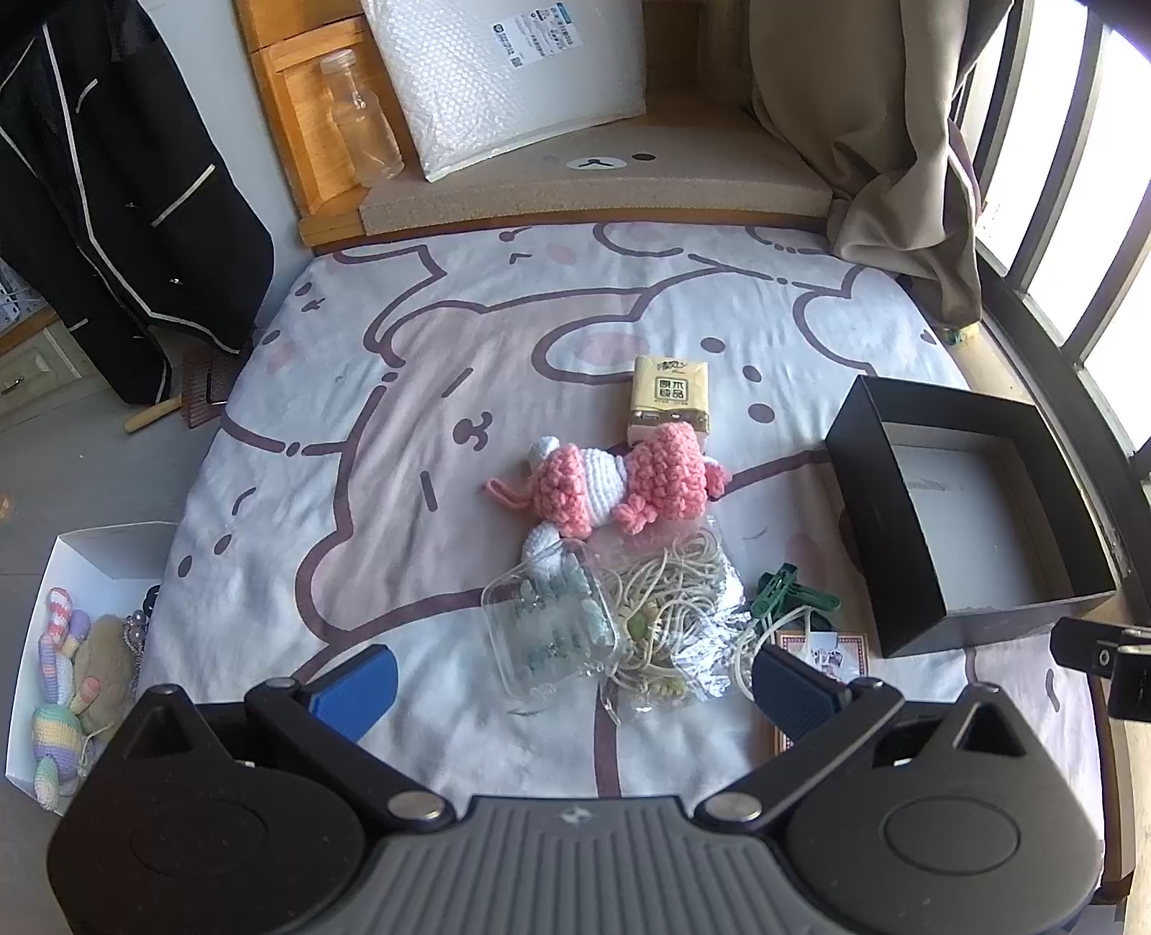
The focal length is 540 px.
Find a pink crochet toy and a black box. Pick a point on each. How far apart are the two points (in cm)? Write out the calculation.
Pink crochet toy: at (577, 488), depth ≈ 29.9 cm
Black box: at (977, 540), depth ≈ 32.5 cm
Offset across the image ≈ 30.7 cm
Depth offset = 32.5 - 29.9 = 2.6 cm
Straight-line distance = √(offset across the image² + depth offset²) = √(30.7² + 2.6²) = 30.8 cm
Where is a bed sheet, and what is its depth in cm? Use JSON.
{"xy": [409, 371], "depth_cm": 41.9}
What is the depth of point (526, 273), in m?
0.49
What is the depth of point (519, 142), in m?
0.55
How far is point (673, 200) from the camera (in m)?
0.52
